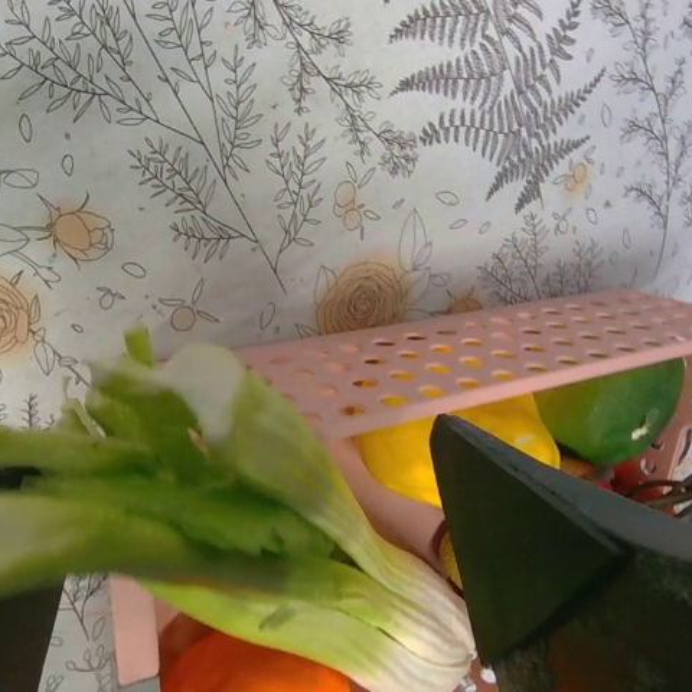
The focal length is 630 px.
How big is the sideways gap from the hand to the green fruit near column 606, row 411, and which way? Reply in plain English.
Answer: To line the gripper up with the green fruit near column 606, row 411, it needs to move 5.8 inches to the right.
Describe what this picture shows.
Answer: A dark gripper is over a basket of colourful produce, with a leafy stalked vegetable in front and a surface patterned with plants and flowers behind.
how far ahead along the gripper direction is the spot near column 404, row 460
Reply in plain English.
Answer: The forward offset of the spot near column 404, row 460 from the gripper's fingertips along the approach axis is 1.4 inches.
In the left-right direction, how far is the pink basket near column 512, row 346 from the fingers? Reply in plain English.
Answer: The horizontal offset in the image from the tool tip to the pink basket near column 512, row 346 is 3.6 inches to the right.
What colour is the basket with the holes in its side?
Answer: The basket is pink.
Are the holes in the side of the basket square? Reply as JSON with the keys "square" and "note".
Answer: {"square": false, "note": "The holes in the side of the basket are rounded, not square."}
